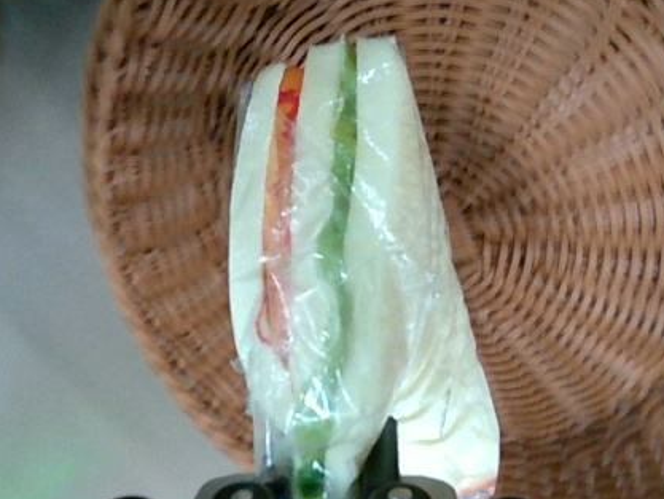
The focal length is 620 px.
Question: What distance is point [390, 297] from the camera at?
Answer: ~14.4 centimeters

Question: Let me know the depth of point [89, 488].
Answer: ~47.6 centimeters

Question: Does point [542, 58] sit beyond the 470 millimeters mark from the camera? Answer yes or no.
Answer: no

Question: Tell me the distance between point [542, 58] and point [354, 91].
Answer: ~8.4 centimeters

